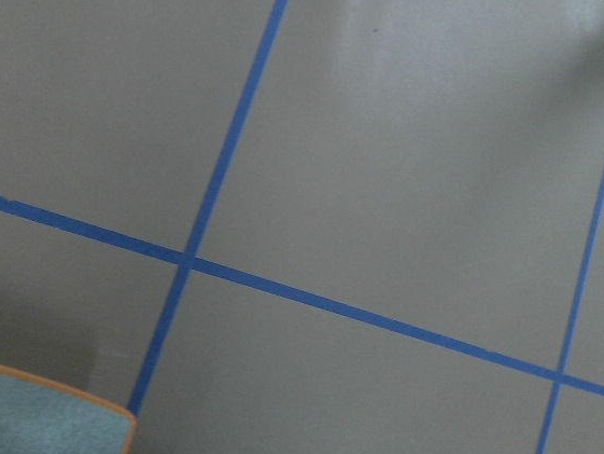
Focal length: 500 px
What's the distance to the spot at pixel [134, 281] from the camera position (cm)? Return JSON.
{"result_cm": 38.5}
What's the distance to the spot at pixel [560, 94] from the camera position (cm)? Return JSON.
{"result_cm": 52.4}
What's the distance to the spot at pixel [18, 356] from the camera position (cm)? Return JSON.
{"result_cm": 35.9}
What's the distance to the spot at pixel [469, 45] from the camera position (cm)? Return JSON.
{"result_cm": 48.7}
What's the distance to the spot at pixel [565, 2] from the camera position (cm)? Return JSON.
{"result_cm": 52.7}
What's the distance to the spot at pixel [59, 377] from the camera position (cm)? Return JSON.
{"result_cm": 36.8}
